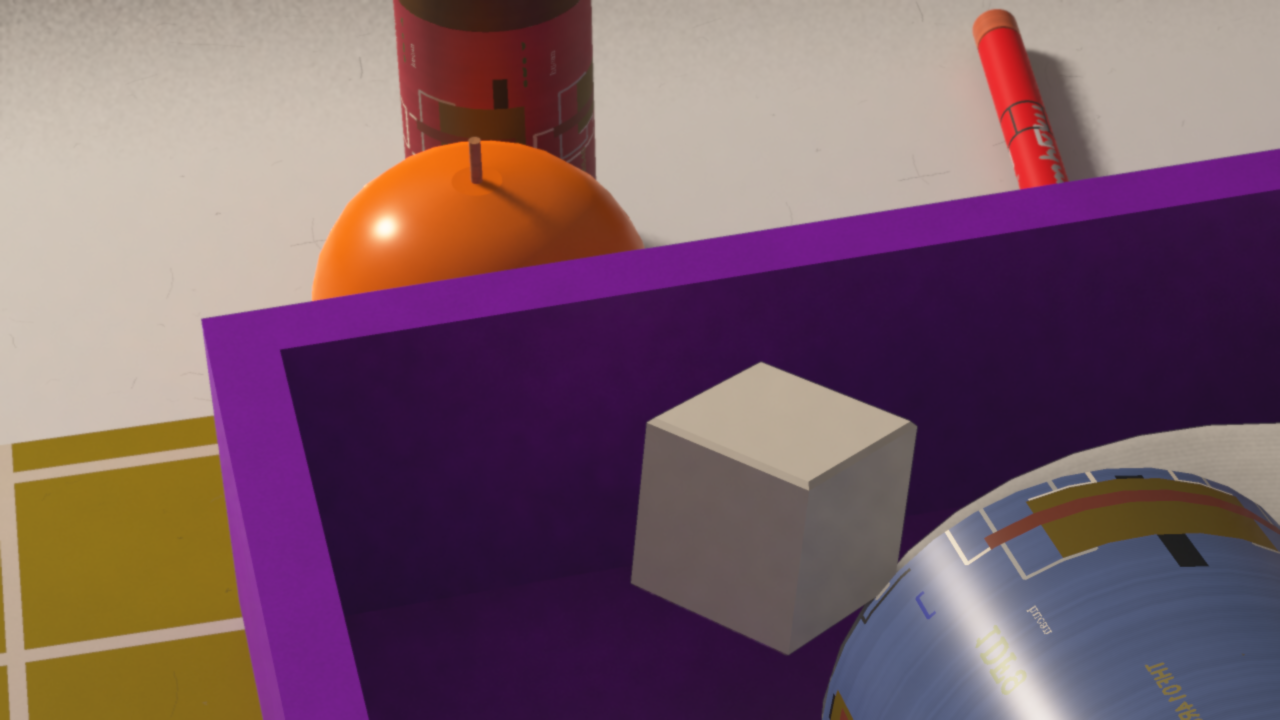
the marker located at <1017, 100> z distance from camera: 73.5 cm.
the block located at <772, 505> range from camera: 50.7 cm.
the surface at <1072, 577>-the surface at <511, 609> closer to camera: The surface at <1072, 577>.
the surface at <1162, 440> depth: 56.2 cm.
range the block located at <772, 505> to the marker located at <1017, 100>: 25.5 cm.
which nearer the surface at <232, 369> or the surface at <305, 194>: The surface at <232, 369>.
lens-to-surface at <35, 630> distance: 60.8 cm.
